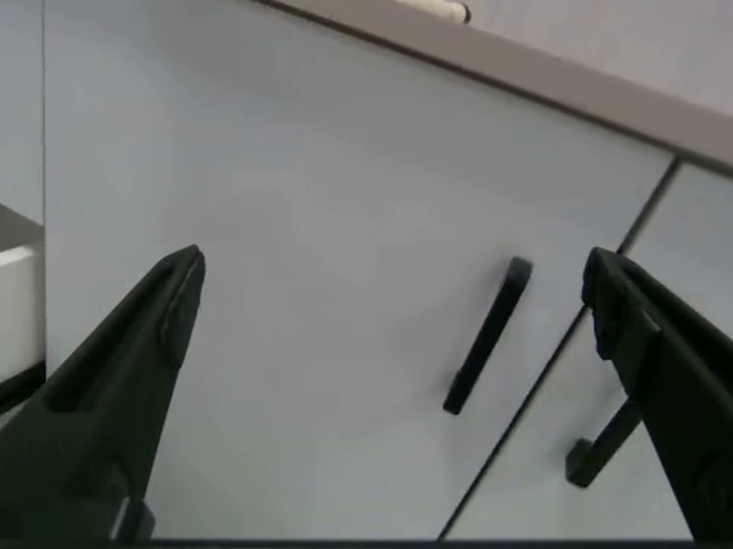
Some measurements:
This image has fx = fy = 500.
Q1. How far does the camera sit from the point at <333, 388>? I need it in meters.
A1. Approx. 0.349 m

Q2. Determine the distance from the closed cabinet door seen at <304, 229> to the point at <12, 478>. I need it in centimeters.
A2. Approx. 26.2 cm

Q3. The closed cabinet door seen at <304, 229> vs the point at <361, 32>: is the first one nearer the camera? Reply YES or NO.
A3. NO

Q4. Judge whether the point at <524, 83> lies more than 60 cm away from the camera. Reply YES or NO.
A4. NO

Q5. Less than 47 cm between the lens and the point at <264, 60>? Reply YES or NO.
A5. YES

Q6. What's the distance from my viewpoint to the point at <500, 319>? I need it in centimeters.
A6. Approx. 27.1 cm

